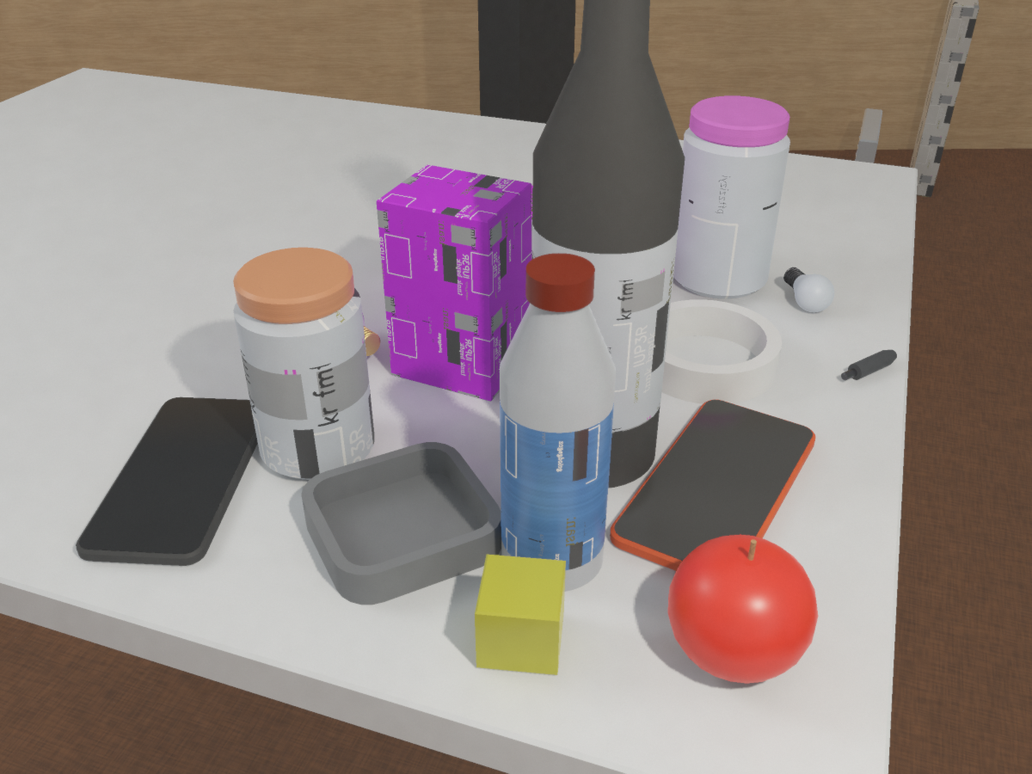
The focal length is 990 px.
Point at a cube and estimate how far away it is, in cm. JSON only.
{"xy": [520, 614], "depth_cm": 43.9}
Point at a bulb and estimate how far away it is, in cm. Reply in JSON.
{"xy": [810, 290], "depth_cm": 71.7}
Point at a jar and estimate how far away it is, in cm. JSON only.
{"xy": [730, 195], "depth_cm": 69.8}
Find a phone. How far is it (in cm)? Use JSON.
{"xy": [174, 485], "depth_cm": 55.8}
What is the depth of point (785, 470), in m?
0.569
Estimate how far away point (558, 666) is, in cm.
46.2
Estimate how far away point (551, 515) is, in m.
0.472
